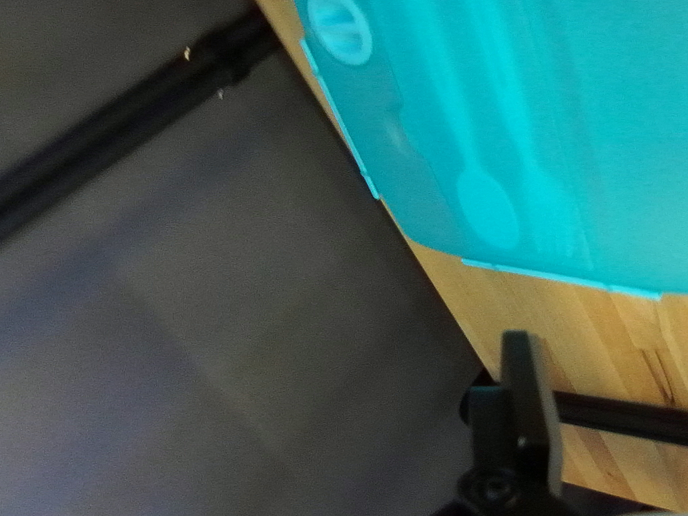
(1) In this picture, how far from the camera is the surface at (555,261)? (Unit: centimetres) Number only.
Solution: 36.1
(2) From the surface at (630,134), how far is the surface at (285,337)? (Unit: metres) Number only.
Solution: 0.469
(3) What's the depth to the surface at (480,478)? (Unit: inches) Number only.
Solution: 4.1
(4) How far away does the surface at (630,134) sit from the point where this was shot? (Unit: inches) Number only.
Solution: 10.5
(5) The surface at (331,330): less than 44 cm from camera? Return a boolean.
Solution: False
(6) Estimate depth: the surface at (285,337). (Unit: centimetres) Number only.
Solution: 68.6
